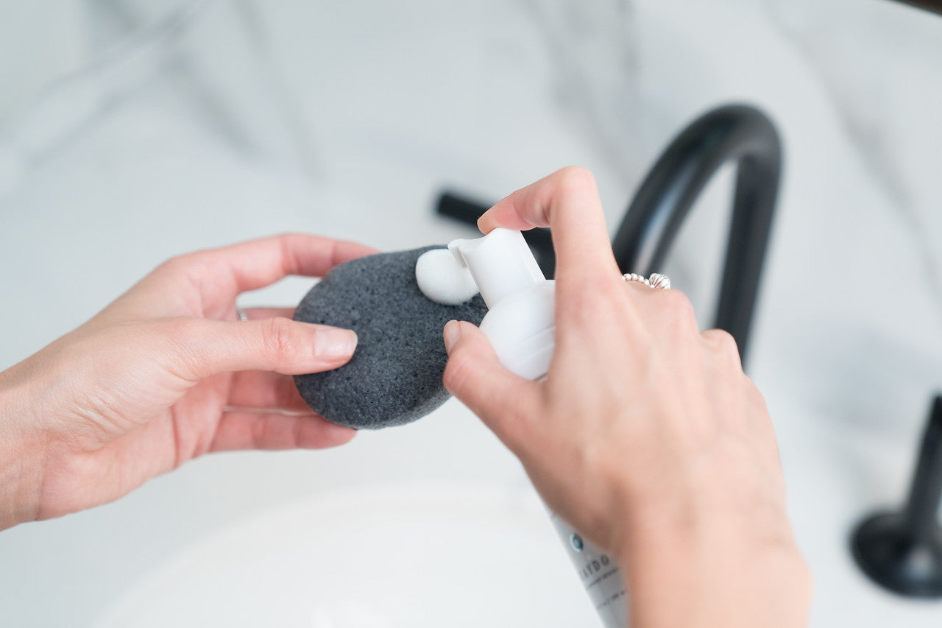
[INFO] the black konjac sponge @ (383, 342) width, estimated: 6.8 cm
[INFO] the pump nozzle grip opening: 2.5 cm
